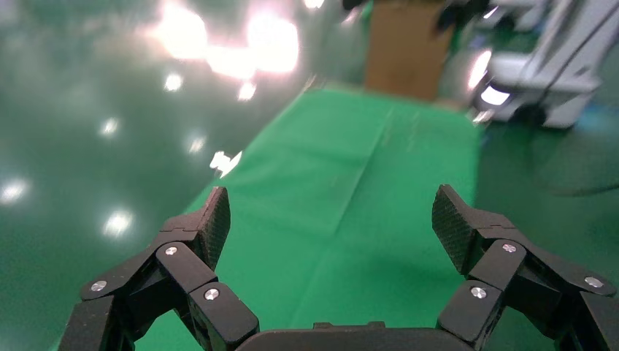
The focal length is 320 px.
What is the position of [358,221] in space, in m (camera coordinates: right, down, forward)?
(0.107, 0.095, 0.712)

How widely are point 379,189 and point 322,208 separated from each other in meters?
0.157

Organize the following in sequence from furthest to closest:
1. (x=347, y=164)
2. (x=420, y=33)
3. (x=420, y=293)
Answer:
(x=420, y=33) > (x=347, y=164) > (x=420, y=293)

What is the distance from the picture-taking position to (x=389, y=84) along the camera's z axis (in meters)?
2.029

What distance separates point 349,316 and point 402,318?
3.74 inches

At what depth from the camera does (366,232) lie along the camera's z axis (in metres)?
0.693

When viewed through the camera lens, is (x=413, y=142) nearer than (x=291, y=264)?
No

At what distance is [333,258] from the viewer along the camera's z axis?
0.644 meters

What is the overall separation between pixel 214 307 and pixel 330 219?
2.092 feet

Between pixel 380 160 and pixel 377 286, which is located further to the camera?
pixel 380 160

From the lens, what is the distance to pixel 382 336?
0.071 meters

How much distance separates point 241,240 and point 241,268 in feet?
0.217

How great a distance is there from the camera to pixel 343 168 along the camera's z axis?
841 mm

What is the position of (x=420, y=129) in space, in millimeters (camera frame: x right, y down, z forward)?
(340, -153, 976)

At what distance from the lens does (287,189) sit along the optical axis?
78.4cm

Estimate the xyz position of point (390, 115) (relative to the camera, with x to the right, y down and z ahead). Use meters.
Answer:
(0.260, -0.205, 1.024)

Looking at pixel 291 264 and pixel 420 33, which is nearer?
pixel 291 264

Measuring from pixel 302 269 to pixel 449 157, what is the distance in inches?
21.04

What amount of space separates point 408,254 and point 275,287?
27.9cm

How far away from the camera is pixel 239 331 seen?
0.077m

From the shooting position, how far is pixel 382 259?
2.117 feet

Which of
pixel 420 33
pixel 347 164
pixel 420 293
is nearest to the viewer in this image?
pixel 420 293

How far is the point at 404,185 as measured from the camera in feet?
2.625
